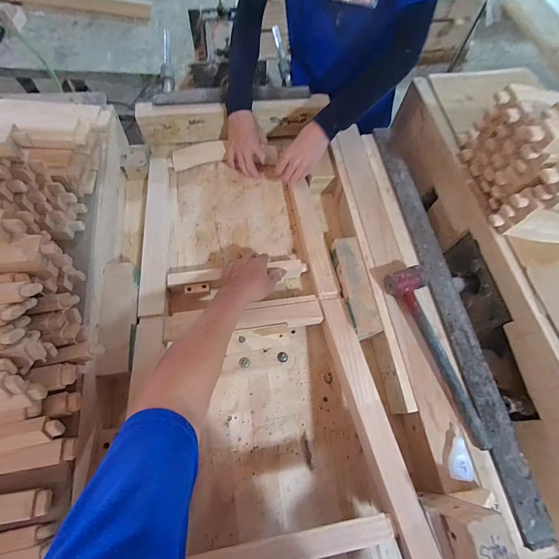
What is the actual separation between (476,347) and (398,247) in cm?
23.8

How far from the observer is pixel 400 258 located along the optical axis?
64.8 cm

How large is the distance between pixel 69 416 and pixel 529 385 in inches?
29.53

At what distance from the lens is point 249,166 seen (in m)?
0.776

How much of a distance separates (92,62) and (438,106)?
1225 millimetres

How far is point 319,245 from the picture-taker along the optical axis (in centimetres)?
69.1

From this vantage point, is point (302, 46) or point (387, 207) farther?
point (302, 46)

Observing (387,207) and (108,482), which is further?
(387,207)

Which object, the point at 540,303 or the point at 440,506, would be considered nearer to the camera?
the point at 440,506

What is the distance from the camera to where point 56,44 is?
119.6 centimetres

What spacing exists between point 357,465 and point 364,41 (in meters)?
0.900

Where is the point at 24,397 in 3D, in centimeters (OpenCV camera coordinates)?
(-31.5, 14.5, 37.0)

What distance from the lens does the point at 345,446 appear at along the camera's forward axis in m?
0.557

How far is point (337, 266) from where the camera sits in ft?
2.181

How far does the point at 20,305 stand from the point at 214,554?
0.408m

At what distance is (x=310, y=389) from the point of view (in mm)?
597

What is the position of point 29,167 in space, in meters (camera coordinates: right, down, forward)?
(-0.382, -0.172, 0.466)

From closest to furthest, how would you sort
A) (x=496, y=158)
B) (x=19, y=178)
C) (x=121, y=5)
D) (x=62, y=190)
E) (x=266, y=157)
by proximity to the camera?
(x=19, y=178) → (x=62, y=190) → (x=496, y=158) → (x=266, y=157) → (x=121, y=5)

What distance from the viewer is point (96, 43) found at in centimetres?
120.9

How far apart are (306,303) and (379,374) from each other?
20.3cm

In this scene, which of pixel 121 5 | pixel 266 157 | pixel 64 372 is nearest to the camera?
pixel 64 372

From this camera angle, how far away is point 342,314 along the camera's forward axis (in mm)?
611

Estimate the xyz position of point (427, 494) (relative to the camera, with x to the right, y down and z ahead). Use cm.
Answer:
(23.2, 33.8, 48.2)
